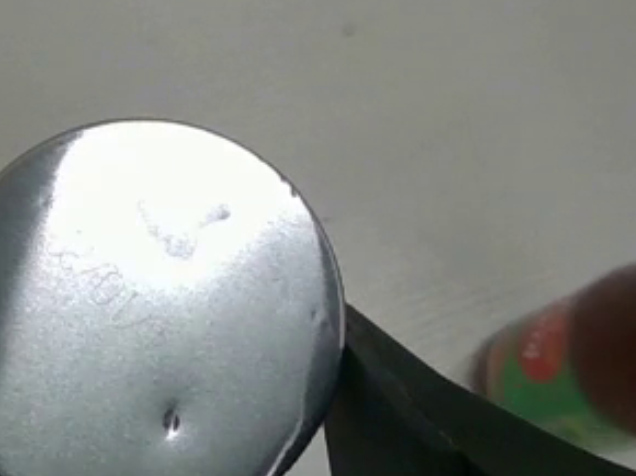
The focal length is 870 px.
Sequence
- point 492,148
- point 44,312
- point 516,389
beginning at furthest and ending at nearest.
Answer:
point 492,148, point 516,389, point 44,312

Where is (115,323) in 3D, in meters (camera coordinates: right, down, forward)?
(-0.028, 0.012, 0.117)

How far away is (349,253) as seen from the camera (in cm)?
35.8

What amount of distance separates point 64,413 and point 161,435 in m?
0.013

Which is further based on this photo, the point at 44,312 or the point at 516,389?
the point at 516,389

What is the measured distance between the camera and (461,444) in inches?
3.52

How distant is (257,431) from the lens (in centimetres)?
11.9

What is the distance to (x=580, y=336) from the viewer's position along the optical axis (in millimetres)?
268

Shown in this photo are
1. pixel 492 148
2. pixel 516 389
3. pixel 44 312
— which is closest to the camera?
pixel 44 312

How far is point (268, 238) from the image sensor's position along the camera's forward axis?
0.404ft

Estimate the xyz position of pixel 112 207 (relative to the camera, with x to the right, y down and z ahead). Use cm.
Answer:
(-2.9, -0.4, 12.0)

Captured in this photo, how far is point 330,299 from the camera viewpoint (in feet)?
0.407

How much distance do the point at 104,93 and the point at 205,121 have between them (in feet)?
0.148

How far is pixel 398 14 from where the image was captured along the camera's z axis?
398 millimetres

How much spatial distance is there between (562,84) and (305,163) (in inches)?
4.82

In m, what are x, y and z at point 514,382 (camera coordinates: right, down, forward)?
(0.066, 0.049, 0.312)

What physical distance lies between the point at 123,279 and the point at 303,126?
261 mm

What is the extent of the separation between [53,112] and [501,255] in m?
0.195

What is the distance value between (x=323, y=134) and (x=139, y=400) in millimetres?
266

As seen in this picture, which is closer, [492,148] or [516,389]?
[516,389]

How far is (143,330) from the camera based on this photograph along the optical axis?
0.117 meters

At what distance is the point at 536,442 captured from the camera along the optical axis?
0.300ft

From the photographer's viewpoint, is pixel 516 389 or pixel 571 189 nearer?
pixel 516 389
